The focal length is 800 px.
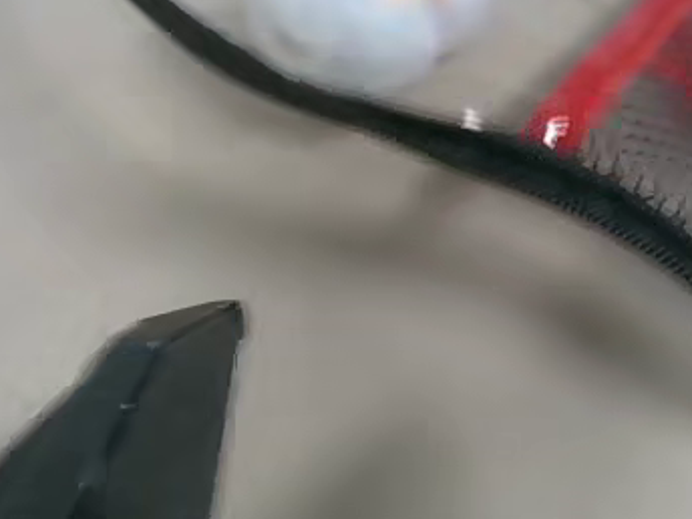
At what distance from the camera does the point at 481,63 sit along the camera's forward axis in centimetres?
20.5

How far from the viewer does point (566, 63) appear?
0.662 ft

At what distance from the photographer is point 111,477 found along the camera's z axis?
0.214 ft

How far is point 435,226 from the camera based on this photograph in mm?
176

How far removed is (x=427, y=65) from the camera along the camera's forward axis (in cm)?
19.6

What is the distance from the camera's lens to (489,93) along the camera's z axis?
0.199 metres

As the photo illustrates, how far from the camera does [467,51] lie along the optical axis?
208 millimetres

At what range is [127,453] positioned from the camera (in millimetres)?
68

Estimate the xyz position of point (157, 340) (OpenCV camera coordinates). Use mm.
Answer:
(-18, 8, 81)

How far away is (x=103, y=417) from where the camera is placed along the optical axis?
69 mm
